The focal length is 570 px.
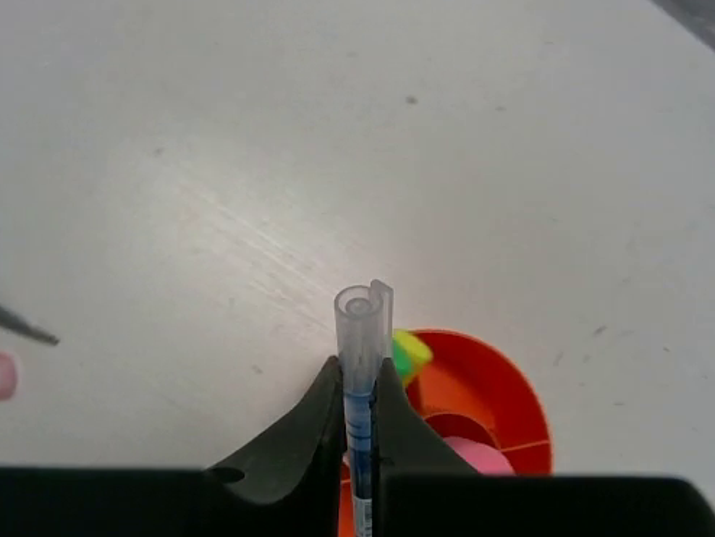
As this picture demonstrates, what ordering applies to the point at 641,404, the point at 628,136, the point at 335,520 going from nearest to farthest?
the point at 335,520
the point at 641,404
the point at 628,136

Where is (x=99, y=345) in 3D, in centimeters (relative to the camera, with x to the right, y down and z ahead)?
(-16.5, 5.0, 36.7)

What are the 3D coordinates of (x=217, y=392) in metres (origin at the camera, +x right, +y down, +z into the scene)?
(-0.093, 0.083, 0.377)

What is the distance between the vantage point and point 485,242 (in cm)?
43.5

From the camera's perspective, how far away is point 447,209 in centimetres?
43.3

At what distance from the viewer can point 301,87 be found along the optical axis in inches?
16.73

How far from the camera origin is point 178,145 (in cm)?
40.0

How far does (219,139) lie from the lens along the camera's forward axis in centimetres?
40.6

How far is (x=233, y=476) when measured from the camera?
73 mm

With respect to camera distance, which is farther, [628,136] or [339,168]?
[628,136]

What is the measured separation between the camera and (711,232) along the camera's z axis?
0.481 m

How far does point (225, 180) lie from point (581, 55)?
315 millimetres

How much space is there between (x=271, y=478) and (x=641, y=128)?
1.658ft

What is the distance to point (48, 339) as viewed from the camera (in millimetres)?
361

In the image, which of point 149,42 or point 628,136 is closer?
point 149,42

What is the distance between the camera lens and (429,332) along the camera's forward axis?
12.44 inches

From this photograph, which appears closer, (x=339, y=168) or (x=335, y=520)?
(x=335, y=520)

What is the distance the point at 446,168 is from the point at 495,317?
0.394 ft

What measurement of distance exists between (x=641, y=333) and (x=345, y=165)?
27.5 cm

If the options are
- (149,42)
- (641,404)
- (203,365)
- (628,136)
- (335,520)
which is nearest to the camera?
(335,520)

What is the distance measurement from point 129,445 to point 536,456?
25.4cm

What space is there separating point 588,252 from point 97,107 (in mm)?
377

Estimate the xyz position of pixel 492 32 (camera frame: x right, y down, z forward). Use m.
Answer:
(0.110, -0.191, 0.467)
